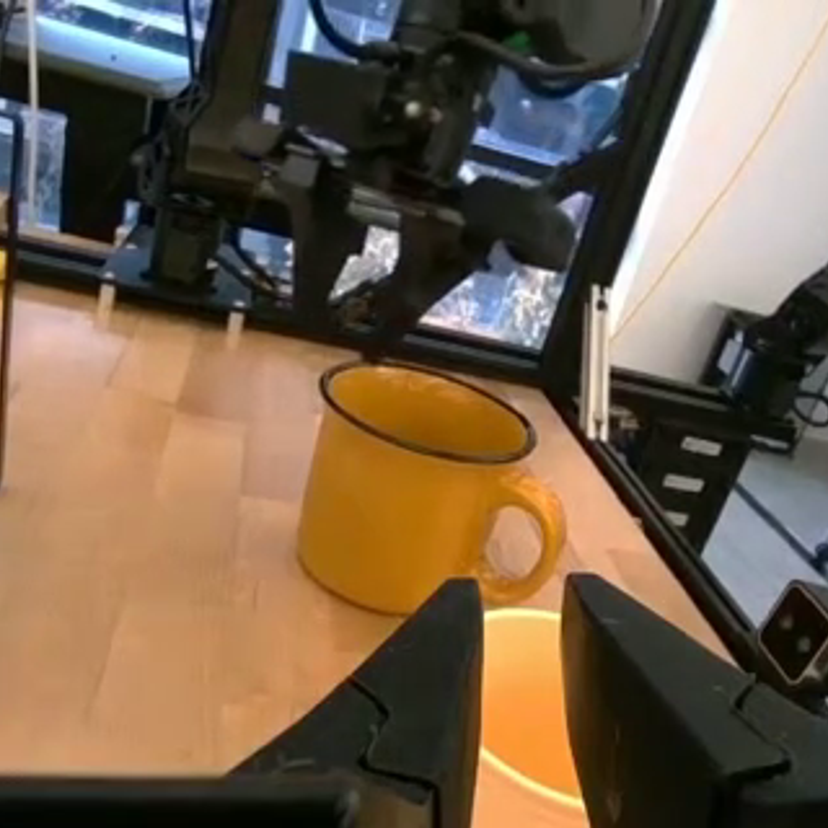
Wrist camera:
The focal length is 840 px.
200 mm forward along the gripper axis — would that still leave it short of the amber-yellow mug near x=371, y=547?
Yes.

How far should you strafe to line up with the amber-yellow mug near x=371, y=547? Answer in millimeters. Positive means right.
-47

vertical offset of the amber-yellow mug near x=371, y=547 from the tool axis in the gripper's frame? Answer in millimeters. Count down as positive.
118

